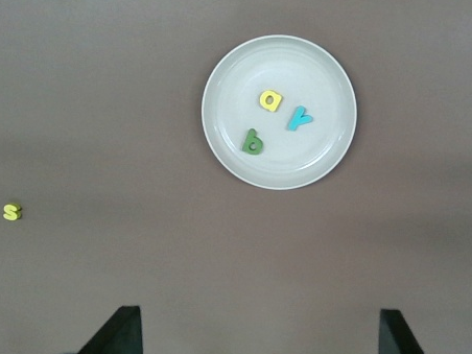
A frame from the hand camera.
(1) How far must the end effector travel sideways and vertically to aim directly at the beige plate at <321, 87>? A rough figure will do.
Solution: right 5 cm, then up 13 cm
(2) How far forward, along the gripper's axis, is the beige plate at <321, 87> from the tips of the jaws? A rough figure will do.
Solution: approximately 38 cm
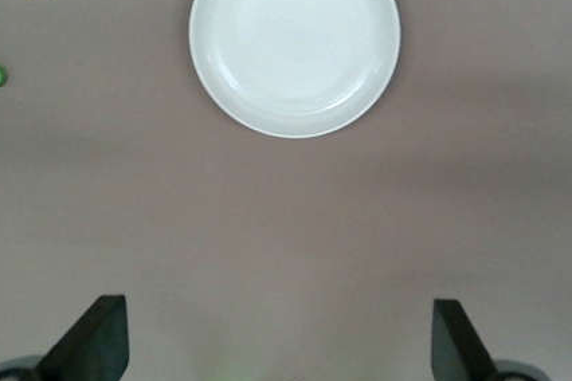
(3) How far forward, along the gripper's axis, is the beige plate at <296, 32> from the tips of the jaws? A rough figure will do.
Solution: approximately 36 cm
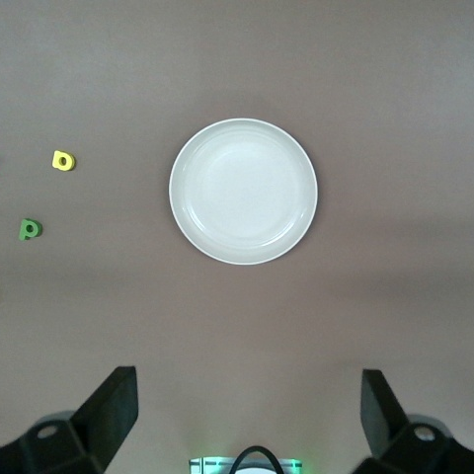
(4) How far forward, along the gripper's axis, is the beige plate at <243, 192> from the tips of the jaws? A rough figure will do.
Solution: approximately 38 cm
